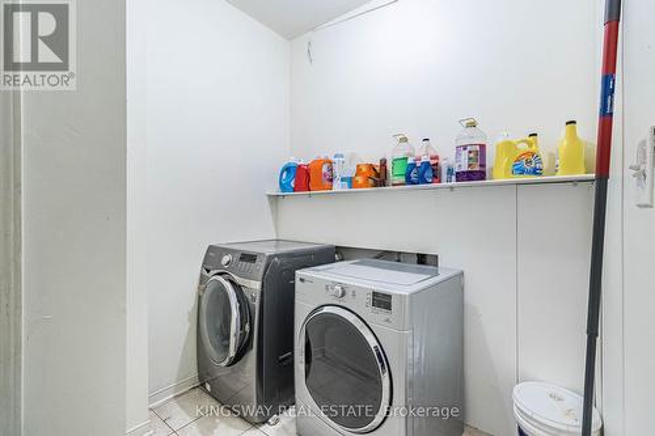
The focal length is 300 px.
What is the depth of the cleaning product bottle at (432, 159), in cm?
183.7
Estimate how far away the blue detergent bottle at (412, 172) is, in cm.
183.4
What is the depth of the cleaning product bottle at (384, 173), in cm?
207.0
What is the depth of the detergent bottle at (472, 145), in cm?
160.5
